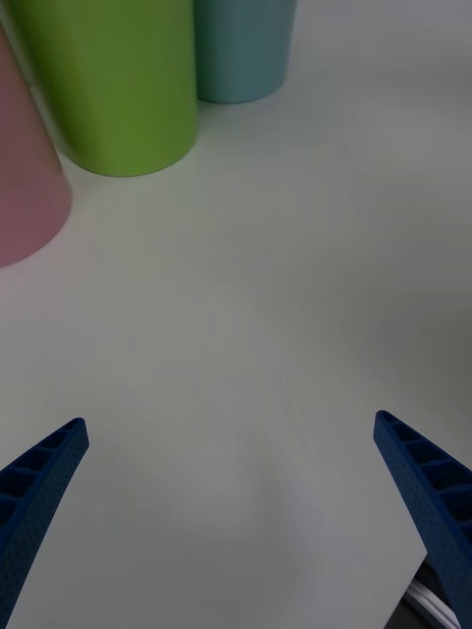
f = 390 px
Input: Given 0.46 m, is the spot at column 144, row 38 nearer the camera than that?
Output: yep
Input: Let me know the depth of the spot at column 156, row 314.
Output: It's 0.324 m away.
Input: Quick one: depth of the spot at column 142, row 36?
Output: Roughly 0.283 m.
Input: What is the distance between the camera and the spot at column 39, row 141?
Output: Looks like 0.297 m.
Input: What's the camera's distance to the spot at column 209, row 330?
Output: Its depth is about 0.320 m.
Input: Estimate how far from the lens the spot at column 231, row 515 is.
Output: Somewhere near 0.260 m.
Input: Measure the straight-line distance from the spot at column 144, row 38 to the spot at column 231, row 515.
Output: It's about 0.349 m.
